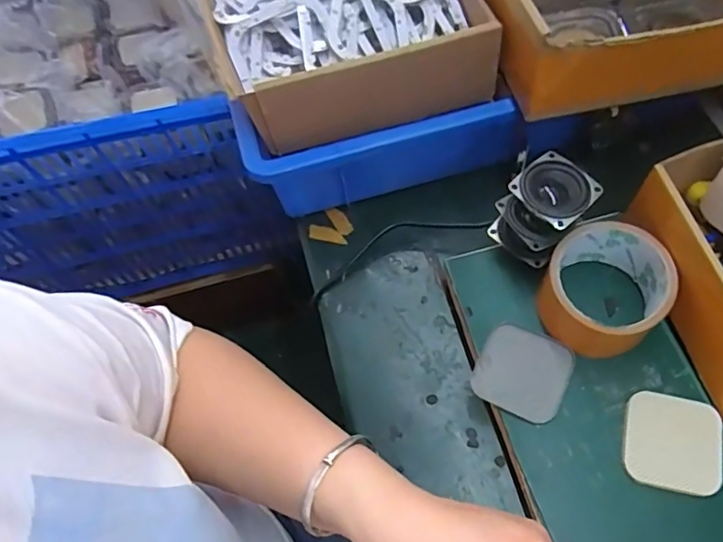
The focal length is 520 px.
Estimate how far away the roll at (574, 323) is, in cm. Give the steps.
Edge pixels: (538, 289), (678, 289)
Real span ≈ 10.4 cm
Apparent span = 678 - 538 = 140 px
Distance from the camera = focal length · real span / apparent span = 520 · 10.4 / 140 = 38.6 cm
